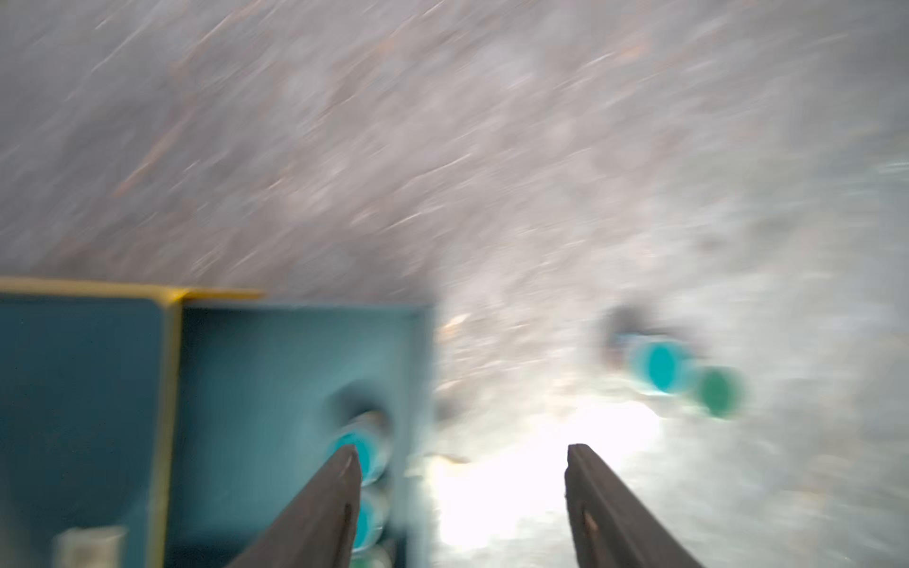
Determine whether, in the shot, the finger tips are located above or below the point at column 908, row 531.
The finger tips appear above the point at column 908, row 531 in the shot.

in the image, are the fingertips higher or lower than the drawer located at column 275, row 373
In the image, the fingertips appear lower than the drawer located at column 275, row 373.

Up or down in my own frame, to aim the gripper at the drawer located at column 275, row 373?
Shift down.

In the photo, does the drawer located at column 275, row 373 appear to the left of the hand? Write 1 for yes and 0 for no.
1

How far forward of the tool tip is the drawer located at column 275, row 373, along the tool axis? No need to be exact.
0.12 meters in the pointing direction.

